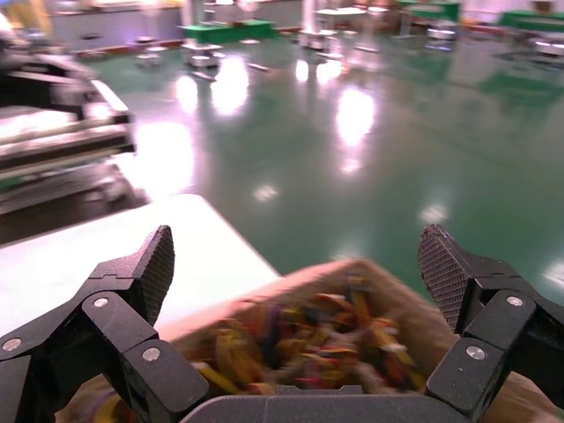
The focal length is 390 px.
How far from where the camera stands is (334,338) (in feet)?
1.432

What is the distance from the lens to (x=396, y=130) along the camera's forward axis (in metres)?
3.463

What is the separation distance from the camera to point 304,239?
2.129 metres

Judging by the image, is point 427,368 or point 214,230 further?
point 214,230

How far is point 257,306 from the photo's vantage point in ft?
1.387

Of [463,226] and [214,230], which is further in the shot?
[463,226]

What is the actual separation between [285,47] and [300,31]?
0.342 meters

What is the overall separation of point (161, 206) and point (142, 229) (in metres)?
0.120

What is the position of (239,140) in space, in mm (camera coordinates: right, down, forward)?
(-363, -596, 3233)

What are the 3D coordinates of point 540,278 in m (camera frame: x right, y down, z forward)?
(1.273, 0.329, 1.922)

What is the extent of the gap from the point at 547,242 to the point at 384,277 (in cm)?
213.1

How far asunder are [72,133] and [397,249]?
1619 millimetres

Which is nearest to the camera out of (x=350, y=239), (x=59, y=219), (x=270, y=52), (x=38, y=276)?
(x=38, y=276)

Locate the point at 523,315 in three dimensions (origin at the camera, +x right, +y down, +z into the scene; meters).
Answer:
(0.059, 0.025, 0.096)

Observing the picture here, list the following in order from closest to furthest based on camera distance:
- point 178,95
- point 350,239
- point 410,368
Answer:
point 410,368 < point 350,239 < point 178,95

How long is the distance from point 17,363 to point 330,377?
14.00 inches

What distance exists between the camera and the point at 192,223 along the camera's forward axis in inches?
41.25

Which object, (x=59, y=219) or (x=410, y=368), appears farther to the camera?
(x=59, y=219)

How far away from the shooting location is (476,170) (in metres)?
2.862

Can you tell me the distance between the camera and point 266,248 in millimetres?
2058

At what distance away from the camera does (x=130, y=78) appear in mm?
4800

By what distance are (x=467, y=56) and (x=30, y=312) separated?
6.787 metres

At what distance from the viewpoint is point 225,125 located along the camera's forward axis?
137.98 inches
